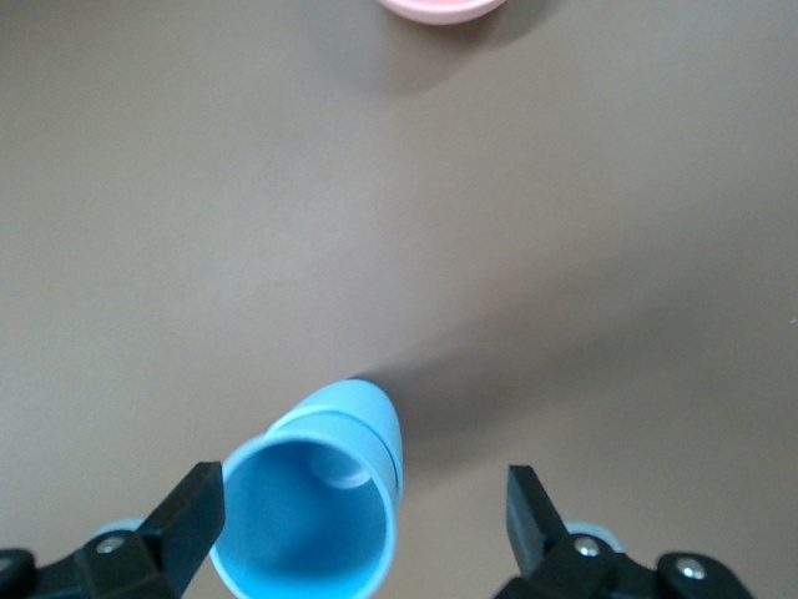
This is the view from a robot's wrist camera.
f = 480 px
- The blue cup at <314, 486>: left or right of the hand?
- Left.
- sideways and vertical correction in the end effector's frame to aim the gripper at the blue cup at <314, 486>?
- Left by 4.2 centimeters, down by 6.9 centimeters.
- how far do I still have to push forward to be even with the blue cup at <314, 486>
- 12.6 centimeters.
